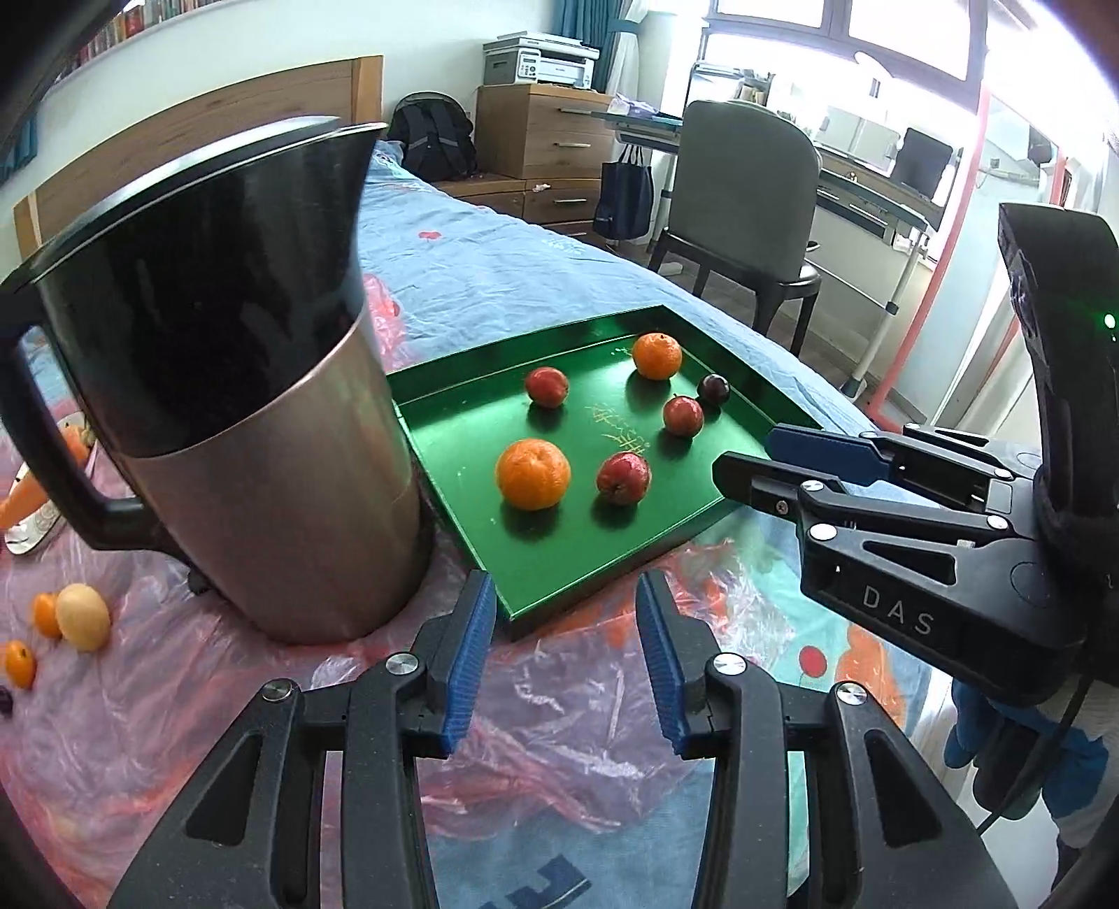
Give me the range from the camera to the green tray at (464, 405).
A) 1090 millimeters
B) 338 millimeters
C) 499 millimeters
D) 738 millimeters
B
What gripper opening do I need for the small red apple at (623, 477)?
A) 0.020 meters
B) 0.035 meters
B
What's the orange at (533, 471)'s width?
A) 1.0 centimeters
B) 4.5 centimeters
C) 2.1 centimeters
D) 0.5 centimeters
B
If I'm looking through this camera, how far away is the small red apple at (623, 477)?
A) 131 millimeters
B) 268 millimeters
B
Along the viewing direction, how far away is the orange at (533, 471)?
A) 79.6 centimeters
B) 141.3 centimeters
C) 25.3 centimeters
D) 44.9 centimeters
C
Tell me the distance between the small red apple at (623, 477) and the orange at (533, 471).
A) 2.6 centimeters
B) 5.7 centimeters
B
